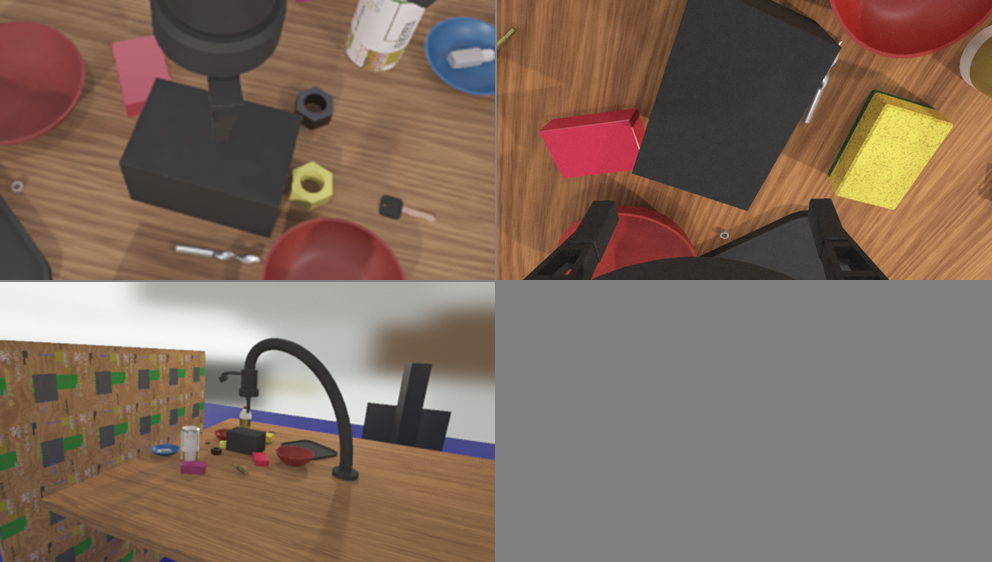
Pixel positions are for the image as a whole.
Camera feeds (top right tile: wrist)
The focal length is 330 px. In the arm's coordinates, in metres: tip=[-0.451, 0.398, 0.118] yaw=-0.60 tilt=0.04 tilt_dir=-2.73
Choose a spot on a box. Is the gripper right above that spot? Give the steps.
Box: at (732, 97)
Going straight down, the gripper lands at: (723, 119)
Error right in the picture ≈ 0.006 m
Error up in the picture ≈ 0.015 m
Picture right, in the arm's axes = (cos(yaw), sin(yaw)) = (cos(-0.60), sin(-0.60)) = (0.825, -0.565)
Picture up, in the arm's axes = (-sin(yaw), cos(yaw)) = (0.565, 0.825)
Move = error right · picture right + error up · picture up = 0.006 · (0.825, -0.565) + 0.015 · (0.565, 0.825) = (0.013, 0.009) m
Target = tip + move = (-0.451, 0.398) + (0.013, 0.009) = (-0.438, 0.407) m
Distance to move = √(0.013² + 0.009²) = 0.016 m
Lined up (within 0.02 m)? 0.016 < 0.02, so yes
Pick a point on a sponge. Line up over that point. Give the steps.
Sponge: at (887, 149)
Going straight down, the gripper lands at: (723, 119)
Error right in the picture ≈ 0.140 m
Error up in the picture ≈ -0.054 m
Picture right, in the arm's axes = (cos(yaw), sin(yaw)) = (cos(-0.60), sin(-0.60)) = (0.825, -0.565)
Picture up, in the arm's axes = (-sin(yaw), cos(yaw)) = (0.565, 0.825)
Move = error right · picture right + error up · picture up = 0.140 · (0.825, -0.565) + (-0.054) · (0.565, 0.825) = (0.085, -0.124) m
Target = tip + move = (-0.451, 0.398) + (0.085, -0.124) = (-0.366, 0.274) m
Distance to move = √(0.085² + (-0.124)²) = 0.150 m
Lined up before moving (within 0.02 m)? 0.150 ≥ 0.02, so no
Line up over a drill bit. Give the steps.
Drill bit: at (818, 95)
Going straight down, the gripper lands at: (723, 119)
Error right in the picture ≈ 0.079 m
Error up in the picture ≈ -0.013 m (measured parallel to the ground, though from here the point appears above the landing spot)
Picture right, in the arm's axes = (cos(yaw), sin(yaw)) = (cos(-0.60), sin(-0.60)) = (0.825, -0.565)
Picture up, in the arm's axes = (-sin(yaw), cos(yaw)) = (0.565, 0.825)
Move = error right · picture right + error up · picture up = 0.079 · (0.825, -0.565) + (-0.013) · (0.565, 0.825) = (0.058, -0.055) m
Target = tip + move = (-0.451, 0.398) + (0.058, -0.055) = (-0.393, 0.343) m
Distance to move = √(0.058² + (-0.055)²) = 0.080 m
Lined up before moving (within 0.02 m)? 0.080 ≥ 0.02, so no
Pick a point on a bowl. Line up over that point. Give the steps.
Bowl: at (639, 240)
Going straight down, the gripper lands at: (723, 119)
Error right in the picture ≈ -0.106 m
Error up in the picture ≈ -0.197 m
Picture right, in the arm's axes = (cos(yaw), sin(yaw)) = (cos(-0.60), sin(-0.60)) = (0.825, -0.565)
Picture up, in the arm's axes = (-sin(yaw), cos(yaw)) = (0.565, 0.825)
Move = error right · picture right + error up · picture up = -0.106 · (0.825, -0.565) + (-0.197) · (0.565, 0.825) = (-0.199, -0.103) m
Target = tip + move = (-0.451, 0.398) + (-0.199, -0.103) = (-0.650, 0.295) m
Distance to move = √((-0.199)² + (-0.103)²) = 0.224 m
Lined up before moving (within 0.02 m)? 0.224 ≥ 0.02, so no
